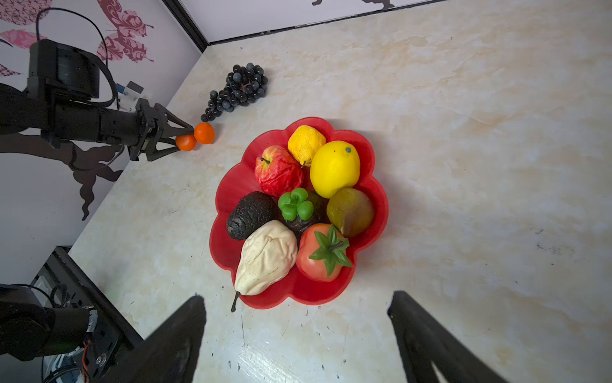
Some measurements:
**Find the left/right offset of the apple relative to the tips of the gripper. Measure in inches. Answer in JSON. Use signs: + is right.**
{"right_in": -1.1}

**gripper has to go right for the avocado at [256, 210]? Answer in JSON.**
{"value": false}

**Is the tool tip left of the red petalled fruit bowl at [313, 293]? Answer in JSON.**
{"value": true}

**Project the fingertip-to-avocado at [256, 210] vector onto the approach axis: how long is it (inches)? Answer in JSON.**
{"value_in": 7.2}

